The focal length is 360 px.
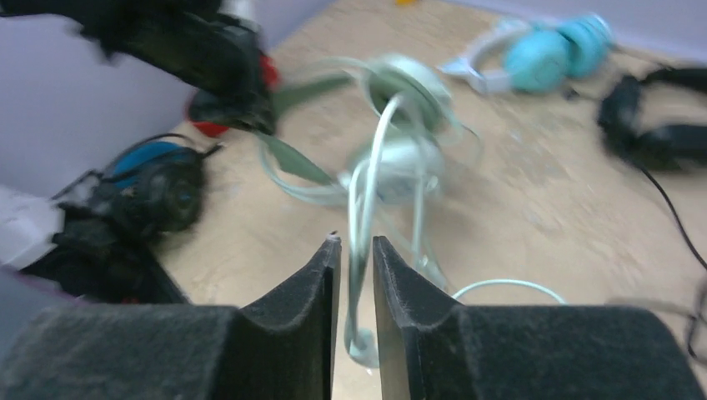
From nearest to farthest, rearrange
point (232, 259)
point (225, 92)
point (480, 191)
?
point (225, 92), point (480, 191), point (232, 259)

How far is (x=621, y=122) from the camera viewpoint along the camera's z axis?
40.6cm

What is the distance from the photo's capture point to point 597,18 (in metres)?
0.486

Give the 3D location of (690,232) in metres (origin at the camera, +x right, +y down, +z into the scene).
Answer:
(0.359, 0.028, 0.388)

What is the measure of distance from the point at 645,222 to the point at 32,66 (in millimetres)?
864

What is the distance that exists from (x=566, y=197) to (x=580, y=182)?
28 millimetres

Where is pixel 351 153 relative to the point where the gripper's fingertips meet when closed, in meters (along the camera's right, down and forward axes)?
(-0.012, -0.095, 0.407)

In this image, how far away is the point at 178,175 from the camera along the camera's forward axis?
20.22 inches

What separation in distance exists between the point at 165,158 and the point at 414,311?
1.895ft

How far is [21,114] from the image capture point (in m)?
0.565

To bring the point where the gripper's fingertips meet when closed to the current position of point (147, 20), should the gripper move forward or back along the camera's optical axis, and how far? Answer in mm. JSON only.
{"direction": "forward", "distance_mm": 115}

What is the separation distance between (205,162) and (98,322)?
64.2 centimetres

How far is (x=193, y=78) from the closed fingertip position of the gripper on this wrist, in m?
0.266

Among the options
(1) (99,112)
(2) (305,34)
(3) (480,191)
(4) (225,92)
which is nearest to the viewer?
(4) (225,92)

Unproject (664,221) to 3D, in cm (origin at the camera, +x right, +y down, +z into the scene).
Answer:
(34.1, 1.7, 40.1)

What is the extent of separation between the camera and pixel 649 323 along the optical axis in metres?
0.033

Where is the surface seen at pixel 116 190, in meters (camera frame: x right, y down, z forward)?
(-0.335, -0.022, 0.492)

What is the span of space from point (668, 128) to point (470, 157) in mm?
214

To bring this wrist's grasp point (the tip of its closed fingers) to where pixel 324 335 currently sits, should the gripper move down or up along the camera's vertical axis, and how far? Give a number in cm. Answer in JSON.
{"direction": "down", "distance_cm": 2.0}

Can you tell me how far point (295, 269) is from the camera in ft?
1.558

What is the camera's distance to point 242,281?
1.589 feet

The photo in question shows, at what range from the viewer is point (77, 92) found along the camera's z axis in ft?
1.967

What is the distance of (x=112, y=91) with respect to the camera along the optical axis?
2.080 feet

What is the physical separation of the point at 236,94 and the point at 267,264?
229 mm

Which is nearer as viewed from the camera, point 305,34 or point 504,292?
point 504,292

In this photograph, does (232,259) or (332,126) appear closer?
(232,259)

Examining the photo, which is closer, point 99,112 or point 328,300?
point 328,300
